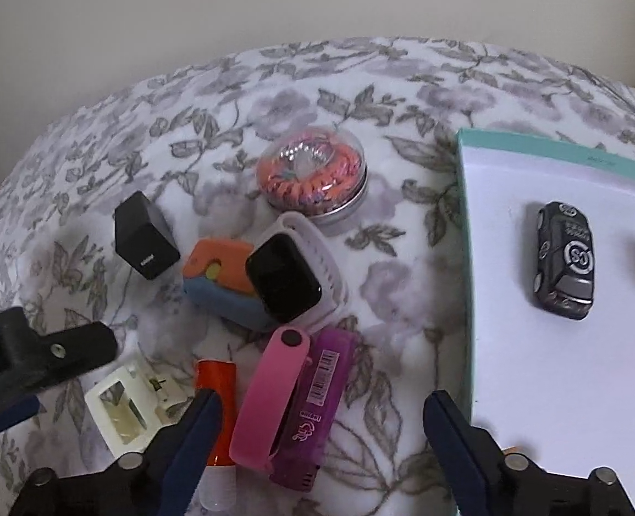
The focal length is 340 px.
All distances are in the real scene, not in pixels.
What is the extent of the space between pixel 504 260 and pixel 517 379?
68mm

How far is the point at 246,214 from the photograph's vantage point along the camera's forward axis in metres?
0.23

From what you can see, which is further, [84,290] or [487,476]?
[84,290]

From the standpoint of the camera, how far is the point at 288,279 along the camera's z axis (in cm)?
14.9

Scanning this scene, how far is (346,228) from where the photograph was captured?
0.679ft

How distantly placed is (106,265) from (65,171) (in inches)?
10.68

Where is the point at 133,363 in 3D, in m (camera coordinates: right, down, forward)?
(-0.119, 0.064, 0.187)

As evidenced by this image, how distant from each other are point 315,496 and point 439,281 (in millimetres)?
128

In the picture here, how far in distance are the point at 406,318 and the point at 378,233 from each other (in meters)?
0.06

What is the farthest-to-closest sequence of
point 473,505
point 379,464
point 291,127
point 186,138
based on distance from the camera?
point 186,138
point 291,127
point 379,464
point 473,505

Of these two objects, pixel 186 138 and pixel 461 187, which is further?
pixel 186 138

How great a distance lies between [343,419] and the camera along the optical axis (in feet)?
0.48

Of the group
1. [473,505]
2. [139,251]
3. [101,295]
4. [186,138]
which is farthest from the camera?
[186,138]

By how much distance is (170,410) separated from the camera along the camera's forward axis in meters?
0.16

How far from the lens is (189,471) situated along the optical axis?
0.07 meters

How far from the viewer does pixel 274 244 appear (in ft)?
0.50

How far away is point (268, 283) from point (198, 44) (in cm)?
47.3

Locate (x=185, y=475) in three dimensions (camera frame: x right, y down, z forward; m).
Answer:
(-0.035, 0.055, 0.070)

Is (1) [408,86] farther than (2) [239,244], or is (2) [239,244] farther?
(1) [408,86]

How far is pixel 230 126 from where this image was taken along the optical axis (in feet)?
0.98

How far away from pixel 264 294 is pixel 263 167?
0.09 m

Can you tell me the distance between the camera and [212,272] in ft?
0.62

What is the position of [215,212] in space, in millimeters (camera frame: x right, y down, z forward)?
(-74, -34, 240)
